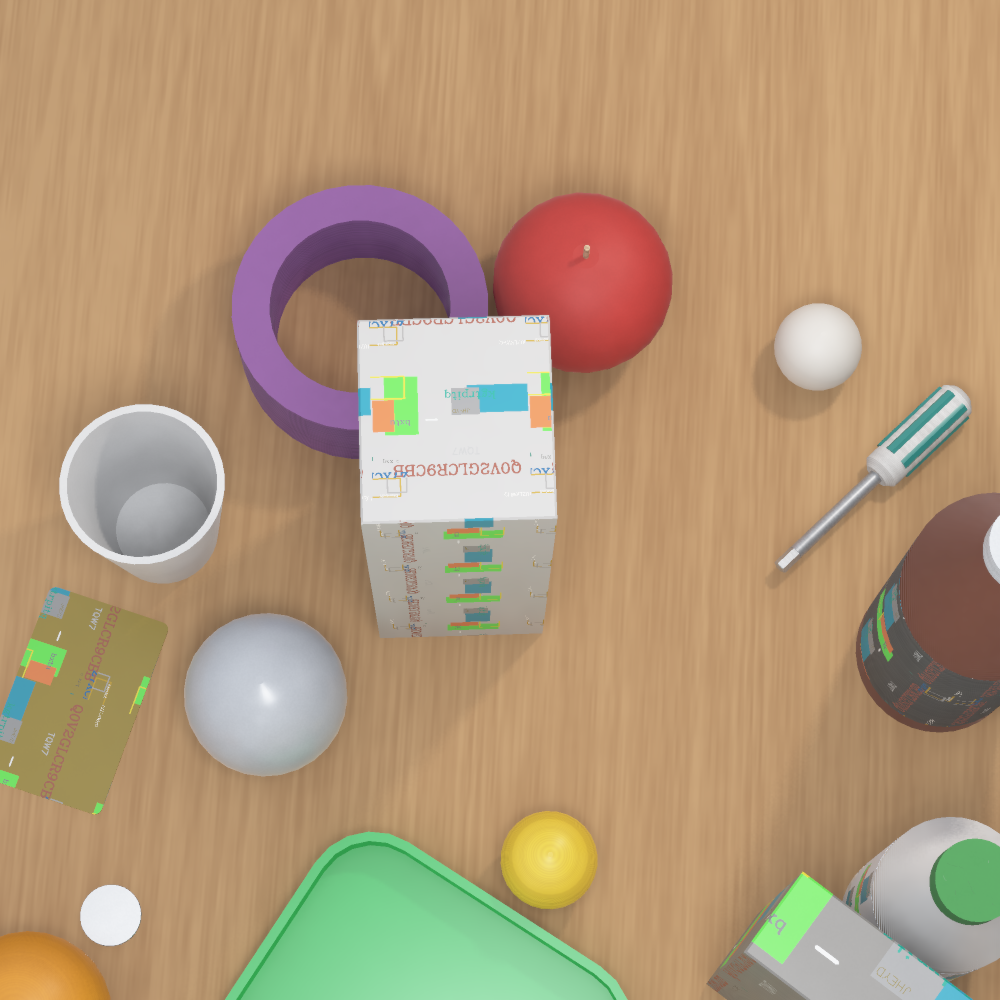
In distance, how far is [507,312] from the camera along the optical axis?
114.9 centimetres

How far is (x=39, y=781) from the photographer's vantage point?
45.06 inches

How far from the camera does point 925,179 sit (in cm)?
121.5

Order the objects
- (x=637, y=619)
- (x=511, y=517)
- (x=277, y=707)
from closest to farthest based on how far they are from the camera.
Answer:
(x=511, y=517) < (x=277, y=707) < (x=637, y=619)

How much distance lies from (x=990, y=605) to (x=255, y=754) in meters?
0.302

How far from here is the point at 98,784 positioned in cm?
114.5

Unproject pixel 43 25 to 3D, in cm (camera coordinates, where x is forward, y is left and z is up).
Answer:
(122.8, 20.5, 21.3)

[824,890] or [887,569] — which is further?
[887,569]

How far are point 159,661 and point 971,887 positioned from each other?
14.41 inches

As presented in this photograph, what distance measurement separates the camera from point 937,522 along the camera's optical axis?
1.024m

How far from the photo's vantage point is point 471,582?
1.059 m

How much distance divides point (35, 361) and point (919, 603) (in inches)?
16.12

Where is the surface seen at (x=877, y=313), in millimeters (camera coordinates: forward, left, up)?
(1199, -166, 82)

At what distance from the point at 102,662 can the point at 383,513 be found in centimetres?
24.3

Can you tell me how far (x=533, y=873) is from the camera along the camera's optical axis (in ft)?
3.613

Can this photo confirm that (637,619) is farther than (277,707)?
Yes

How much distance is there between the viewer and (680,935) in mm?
1133
